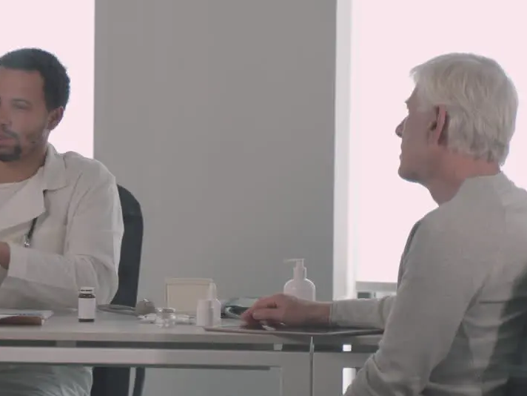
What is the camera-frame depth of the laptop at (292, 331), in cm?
599.9
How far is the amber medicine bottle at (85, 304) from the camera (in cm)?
623.7
